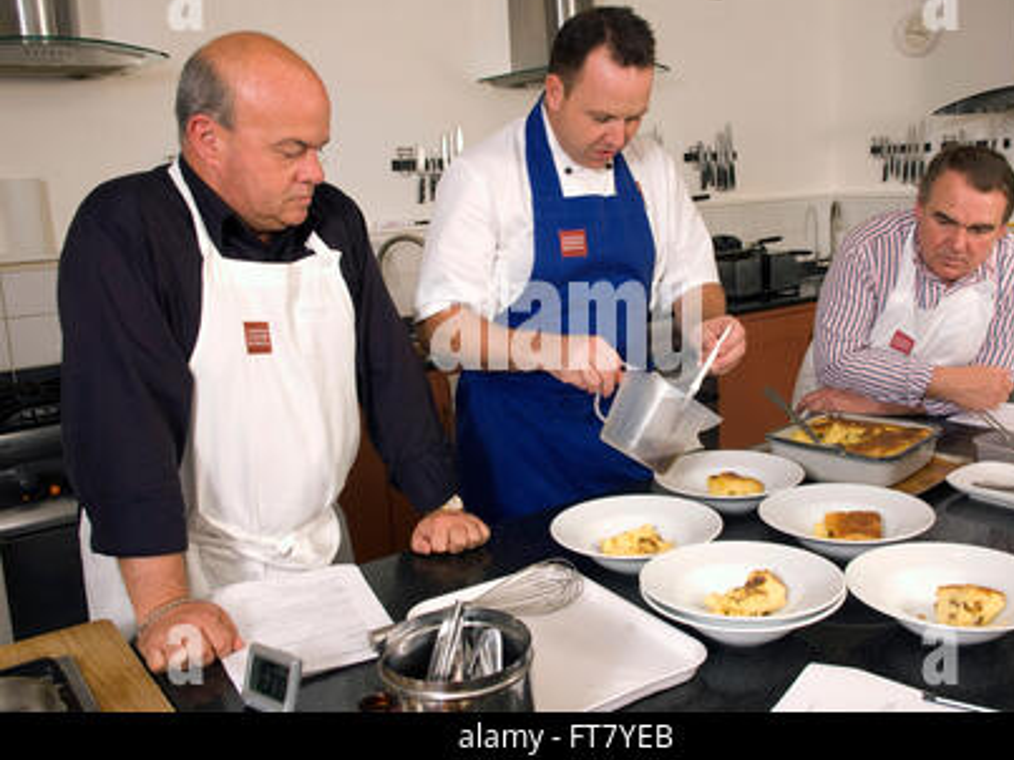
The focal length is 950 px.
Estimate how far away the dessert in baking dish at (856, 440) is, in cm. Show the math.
Edges: (787, 428), (917, 446)
Actual size ≈ 22.2 cm
Size in the image = √((917 − 787)² + (446 − 428)²) = 131 px
Depth = focal length × actual size ÷ size in the image = 950 × 22.2 ÷ 131 = 161.0 cm
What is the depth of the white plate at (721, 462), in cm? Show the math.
Edges: (654, 480), (804, 480)
Actual size ≈ 24.8 cm
Size in the image = 804 − 654 = 150 px
Depth = focal length × actual size ÷ size in the image = 950 × 24.8 ÷ 150 = 157.1 cm
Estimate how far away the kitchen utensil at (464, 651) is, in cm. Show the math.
Edges: (377, 658), (533, 658)
Actual size ≈ 12.7 cm
Size in the image = 533 − 377 = 156 px
Depth = focal length × actual size ÷ size in the image = 950 × 12.7 ÷ 156 = 77.3 cm
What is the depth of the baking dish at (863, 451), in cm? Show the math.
Edges: (767, 442), (934, 455)
Actual size ≈ 27.1 cm
Size in the image = √((934 − 767)² + (455 − 442)²) = 168 px
Depth = focal length × actual size ÷ size in the image = 950 × 27.1 ÷ 168 = 153.2 cm
